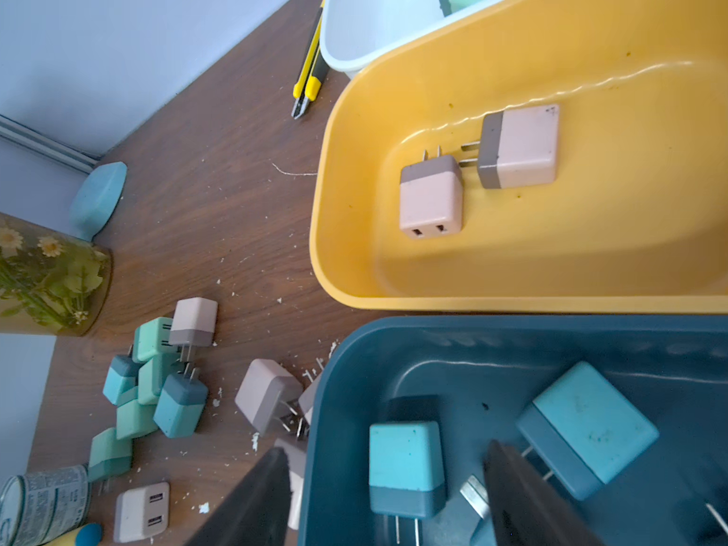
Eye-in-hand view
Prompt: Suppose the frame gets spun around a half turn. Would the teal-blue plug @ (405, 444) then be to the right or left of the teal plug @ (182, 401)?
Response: left

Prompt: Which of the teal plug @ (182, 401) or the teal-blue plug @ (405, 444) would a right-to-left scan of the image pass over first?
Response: the teal-blue plug

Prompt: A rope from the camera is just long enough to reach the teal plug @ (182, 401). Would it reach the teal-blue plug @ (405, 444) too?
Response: yes

